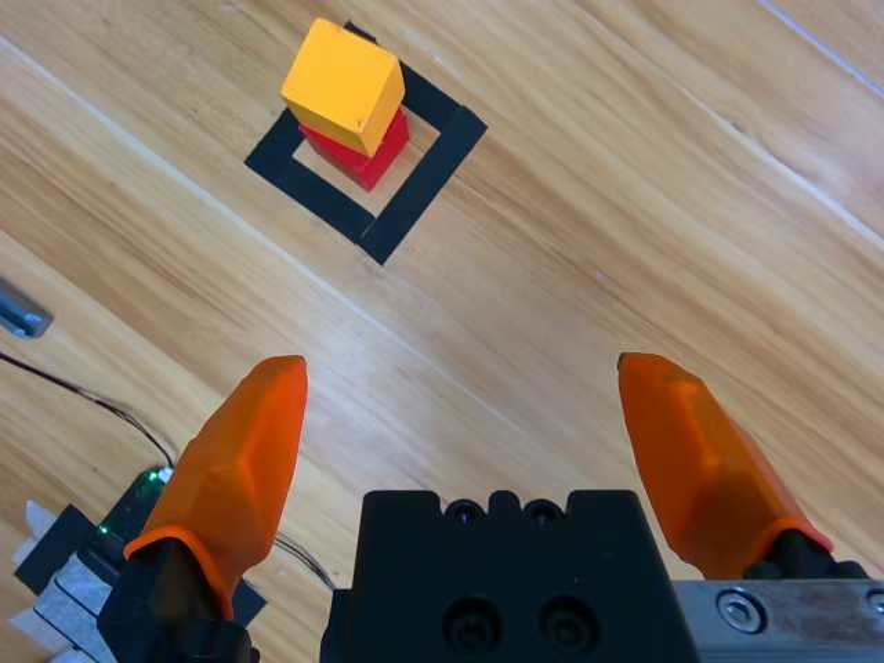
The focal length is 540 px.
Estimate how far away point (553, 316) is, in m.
0.320
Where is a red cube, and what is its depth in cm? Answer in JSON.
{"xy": [363, 169], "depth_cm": 28.4}
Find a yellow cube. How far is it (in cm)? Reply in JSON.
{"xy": [346, 86], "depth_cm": 23.6}
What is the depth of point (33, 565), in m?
0.324
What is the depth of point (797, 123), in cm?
31.5
